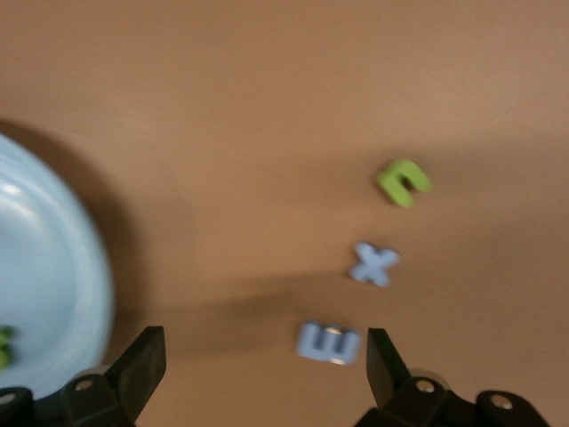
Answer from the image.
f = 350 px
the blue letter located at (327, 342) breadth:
24 mm
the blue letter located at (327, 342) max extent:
43 mm
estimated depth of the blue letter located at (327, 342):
225 mm
